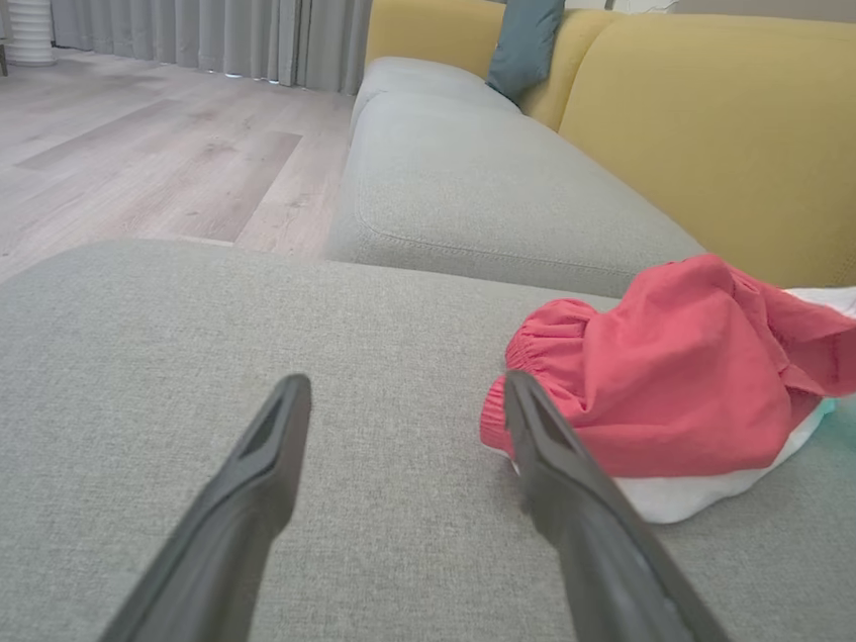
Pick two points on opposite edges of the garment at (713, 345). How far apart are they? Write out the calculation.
True size ≈ 14.0 cm
Edges: (646, 271), (802, 443)
Apparent size = √((802 - 646)² + (443 - 271)²) = 232 px
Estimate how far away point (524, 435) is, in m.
0.090
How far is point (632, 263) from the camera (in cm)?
62.9
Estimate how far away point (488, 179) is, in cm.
73.0
